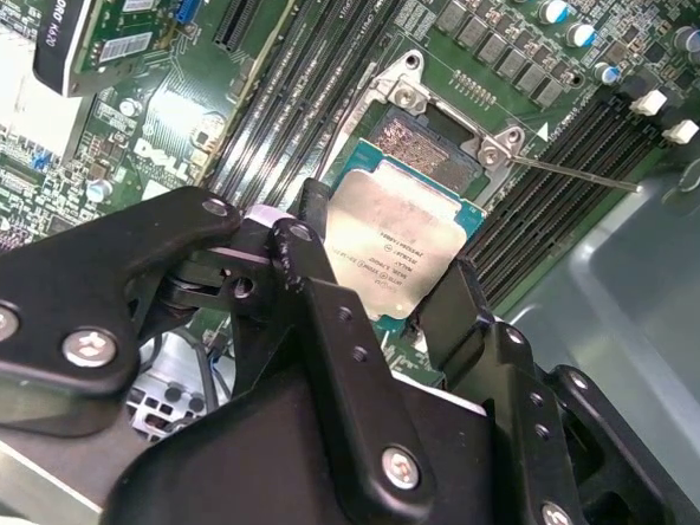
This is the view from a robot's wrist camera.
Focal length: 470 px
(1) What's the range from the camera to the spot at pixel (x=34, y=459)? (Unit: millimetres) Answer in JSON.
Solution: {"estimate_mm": 54}
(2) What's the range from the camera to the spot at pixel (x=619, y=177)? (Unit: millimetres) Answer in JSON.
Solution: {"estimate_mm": 215}
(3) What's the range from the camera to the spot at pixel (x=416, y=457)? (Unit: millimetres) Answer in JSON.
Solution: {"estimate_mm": 64}
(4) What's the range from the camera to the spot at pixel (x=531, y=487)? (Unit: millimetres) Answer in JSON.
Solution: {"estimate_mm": 70}
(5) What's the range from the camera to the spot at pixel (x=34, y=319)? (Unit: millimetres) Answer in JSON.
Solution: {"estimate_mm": 59}
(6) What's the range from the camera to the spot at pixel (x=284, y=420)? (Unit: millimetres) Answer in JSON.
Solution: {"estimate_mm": 68}
